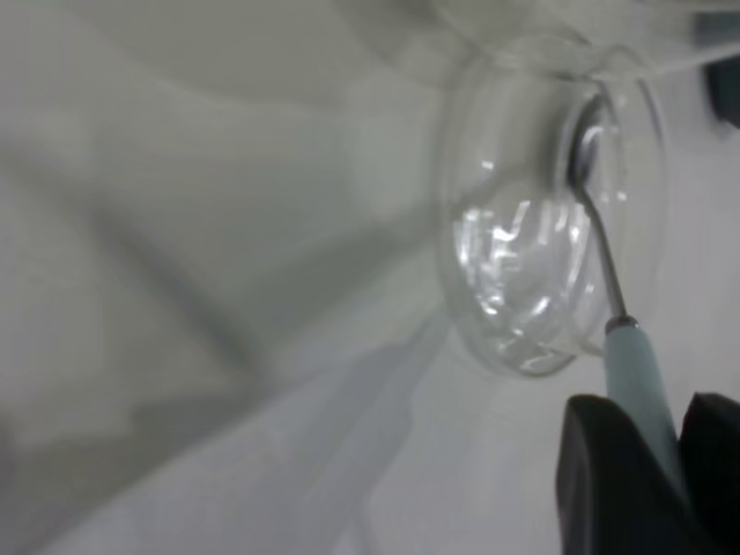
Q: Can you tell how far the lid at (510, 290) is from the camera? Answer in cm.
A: Depth: 20.6 centimeters.
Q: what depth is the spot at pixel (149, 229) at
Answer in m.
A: Maybe 0.115 meters.
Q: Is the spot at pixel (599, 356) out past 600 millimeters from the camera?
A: no
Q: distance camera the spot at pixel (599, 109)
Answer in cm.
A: It's about 24.1 centimeters away.
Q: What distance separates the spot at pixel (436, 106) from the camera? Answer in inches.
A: About 6.7 inches.
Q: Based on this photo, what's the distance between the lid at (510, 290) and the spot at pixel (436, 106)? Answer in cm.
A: Close to 6.2 centimeters.
